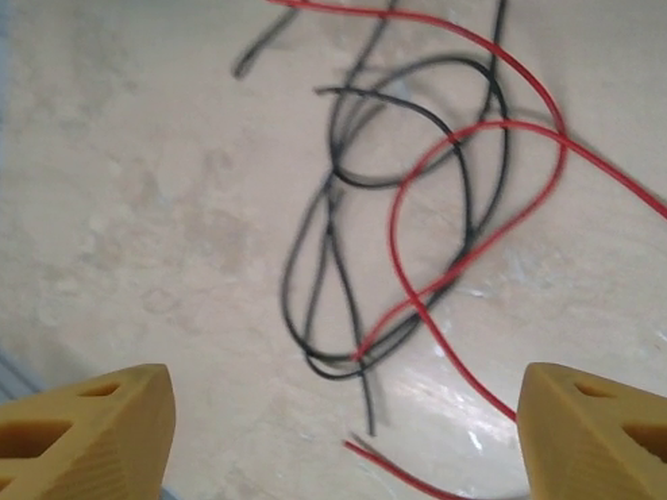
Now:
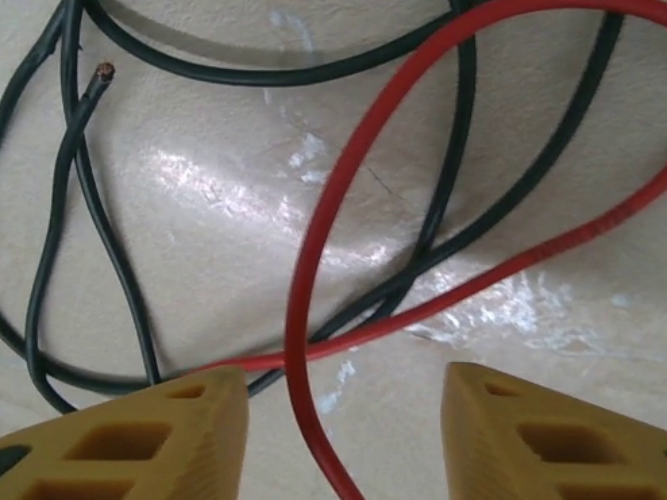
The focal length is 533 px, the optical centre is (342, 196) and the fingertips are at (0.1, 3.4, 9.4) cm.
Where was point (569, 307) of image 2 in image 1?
[536, 264]
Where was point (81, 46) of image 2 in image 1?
[332, 186]
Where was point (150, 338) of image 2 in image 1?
[356, 323]
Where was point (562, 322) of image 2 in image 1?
[536, 273]
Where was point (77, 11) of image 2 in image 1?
[331, 173]
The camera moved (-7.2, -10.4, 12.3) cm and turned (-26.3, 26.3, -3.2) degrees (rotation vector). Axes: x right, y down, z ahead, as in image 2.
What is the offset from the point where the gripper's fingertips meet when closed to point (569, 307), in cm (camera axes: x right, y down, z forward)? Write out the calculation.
Match in image 1: (536, 264)
Lens distortion: small
Corrected for the turn = (536, 264) rotated by (26.3, -26.3, 3.2) degrees = (285, 15)
Shift in y = 15 - 307 = -292 px
Pixels from centre = 15 - 196 = -181 px
Depth = (focal length × move down - pixels from centre × move ahead) / shift = (533 × (-10.4) - (-181) × 12.3) / (-292) = (-5543.2 - (-2226.3)) / (-292) = -3316.9 / (-292) = 11.4 cm
Right of the camera = (x - centre x) × depth / focal length = (569 - 342) × 11.4 / 533 = 4.9 cm
Down from the camera = (y - centre y) × depth / focal length = (307 - 196) × 11.4 / 533 = 2.4 cm
From the fingertips = (right, down, depth) - fingertips = (4.9, 2.4, 11.4) - (0.1, 3.4, 9.4) = (4.8, -1.0, 2.0) cm
Would the fingertips close on that exact spot? no
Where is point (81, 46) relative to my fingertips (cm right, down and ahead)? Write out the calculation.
Match in image 1: (332, 186)
Lens distortion: small
Corrected for the turn = (332, 186) rotated by (26.3, -26.3, 3.2) degrees = (49, -115)
Shift in y = -115 - 46 = -161 px
Pixels from centre = -115 - 196 = -311 px
Depth = (focal length × move down - pixels from centre × move ahead) / shift = (533 × (-10.4) - (-311) × 12.3) / (-161) = (-5543.2 - (-3825.3)) / (-161) = -1717.9 / (-161) = 10.7 cm
Right of the camera = (x - centre x) × depth / focal length = (81 - 342) × 10.7 / 533 = -5.2 cm
Down from the camera = (y - centre y) × depth / focal length = (46 - 196) × 10.7 / 533 = -3.0 cm
From the fingertips = (right, down, depth) - fingertips = (-5.2, -3.0, 10.7) - (0.1, 3.4, 9.4) = (-5.3, -6.4, 1.3) cm
Would the fingertips close on that exact spot? no
